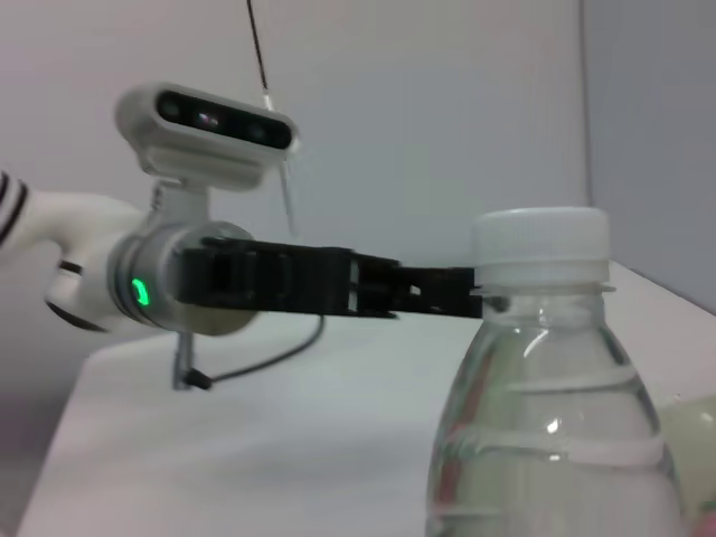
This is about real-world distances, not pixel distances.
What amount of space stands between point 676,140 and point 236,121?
0.468m

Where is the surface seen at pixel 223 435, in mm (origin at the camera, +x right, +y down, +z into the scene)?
(-113, 132, 541)

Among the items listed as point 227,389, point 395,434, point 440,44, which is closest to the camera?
point 395,434

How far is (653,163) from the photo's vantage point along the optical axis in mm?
663

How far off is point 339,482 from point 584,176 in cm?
50.4

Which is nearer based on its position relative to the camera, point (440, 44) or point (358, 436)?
point (358, 436)

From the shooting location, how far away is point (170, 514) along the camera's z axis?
46.1 cm

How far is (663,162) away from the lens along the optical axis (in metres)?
0.647

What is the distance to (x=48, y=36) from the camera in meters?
0.676

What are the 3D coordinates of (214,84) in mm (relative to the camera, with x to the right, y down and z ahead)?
(-160, -197, 723)

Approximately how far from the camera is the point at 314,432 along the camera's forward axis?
1.732 feet

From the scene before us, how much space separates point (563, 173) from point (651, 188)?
14.0cm

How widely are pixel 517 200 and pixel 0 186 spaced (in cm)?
56.4

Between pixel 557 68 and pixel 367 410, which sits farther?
pixel 557 68

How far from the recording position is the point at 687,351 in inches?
22.41

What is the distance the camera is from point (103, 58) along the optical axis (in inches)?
27.27

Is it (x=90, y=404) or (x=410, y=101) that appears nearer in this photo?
(x=90, y=404)

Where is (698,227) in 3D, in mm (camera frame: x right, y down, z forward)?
(302, -39, 621)

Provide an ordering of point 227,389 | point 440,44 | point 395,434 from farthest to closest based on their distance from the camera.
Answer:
1. point 440,44
2. point 227,389
3. point 395,434

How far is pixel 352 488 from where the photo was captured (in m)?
0.460

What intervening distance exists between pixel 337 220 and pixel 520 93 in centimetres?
25.3

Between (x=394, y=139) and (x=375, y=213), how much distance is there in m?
0.088

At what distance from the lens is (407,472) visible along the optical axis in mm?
468
